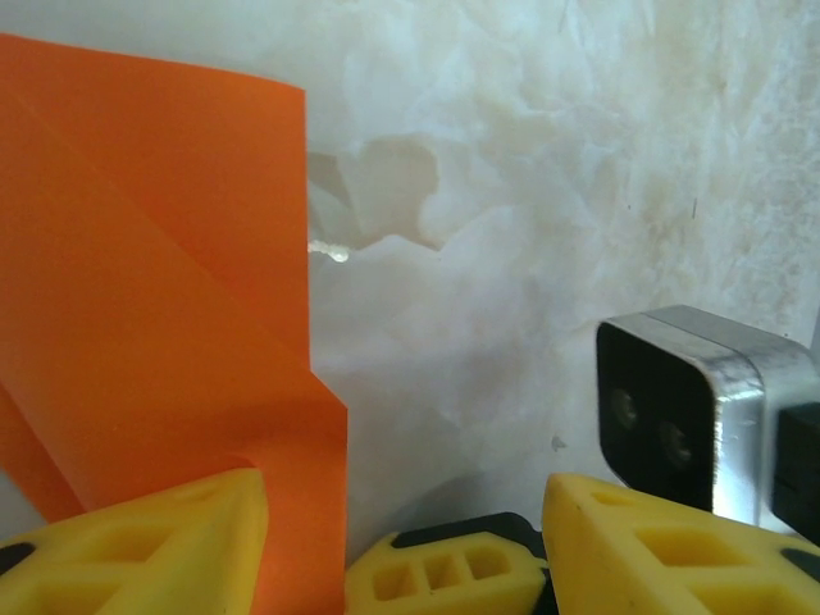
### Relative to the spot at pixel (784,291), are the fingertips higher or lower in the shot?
lower

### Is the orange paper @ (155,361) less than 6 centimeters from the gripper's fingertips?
yes

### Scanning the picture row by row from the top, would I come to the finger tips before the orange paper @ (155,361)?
no

